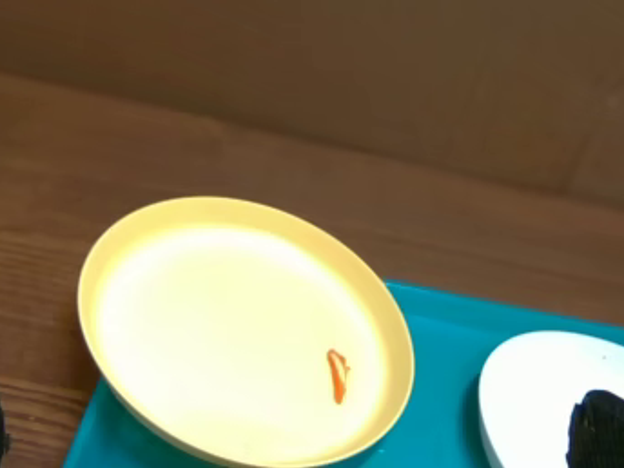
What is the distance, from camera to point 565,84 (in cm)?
58.9

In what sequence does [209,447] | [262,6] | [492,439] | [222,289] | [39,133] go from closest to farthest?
[209,447]
[492,439]
[222,289]
[39,133]
[262,6]

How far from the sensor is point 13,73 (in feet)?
1.96

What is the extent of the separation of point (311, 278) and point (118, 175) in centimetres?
19.3

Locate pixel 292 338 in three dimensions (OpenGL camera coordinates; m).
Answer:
(-0.011, -0.060, -0.342)

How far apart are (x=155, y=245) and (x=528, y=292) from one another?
11.51 inches

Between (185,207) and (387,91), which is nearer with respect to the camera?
(185,207)

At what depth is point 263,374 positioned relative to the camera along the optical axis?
0.32 meters

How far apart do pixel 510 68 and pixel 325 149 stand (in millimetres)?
198

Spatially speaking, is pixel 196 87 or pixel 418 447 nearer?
pixel 418 447

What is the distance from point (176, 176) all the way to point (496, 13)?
0.33 m

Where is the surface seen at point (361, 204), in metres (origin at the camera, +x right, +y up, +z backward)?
(0.044, 0.027, -0.528)

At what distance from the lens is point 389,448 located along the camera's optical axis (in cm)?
30.7

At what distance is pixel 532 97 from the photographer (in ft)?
1.96

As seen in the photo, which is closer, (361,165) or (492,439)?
(492,439)

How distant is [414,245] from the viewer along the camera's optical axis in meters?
0.49

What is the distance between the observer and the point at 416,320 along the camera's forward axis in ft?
1.31

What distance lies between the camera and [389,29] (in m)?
0.56

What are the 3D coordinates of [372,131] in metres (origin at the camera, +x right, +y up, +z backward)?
(0.063, 0.108, -0.620)

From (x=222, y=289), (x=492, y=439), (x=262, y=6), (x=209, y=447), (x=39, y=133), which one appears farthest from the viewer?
(x=262, y=6)

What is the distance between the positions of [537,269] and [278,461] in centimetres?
31.7

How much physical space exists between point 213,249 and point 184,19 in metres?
0.30

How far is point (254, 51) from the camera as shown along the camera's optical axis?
576mm
